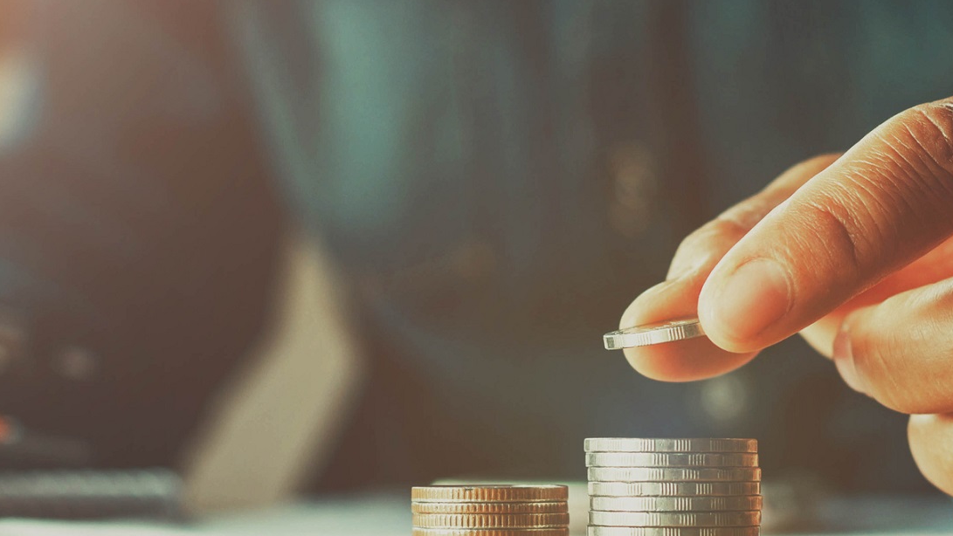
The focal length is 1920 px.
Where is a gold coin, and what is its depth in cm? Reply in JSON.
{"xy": [491, 493], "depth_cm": 27.5}
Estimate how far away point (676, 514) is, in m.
0.27
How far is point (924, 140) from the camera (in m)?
0.27
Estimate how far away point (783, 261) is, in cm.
25.8
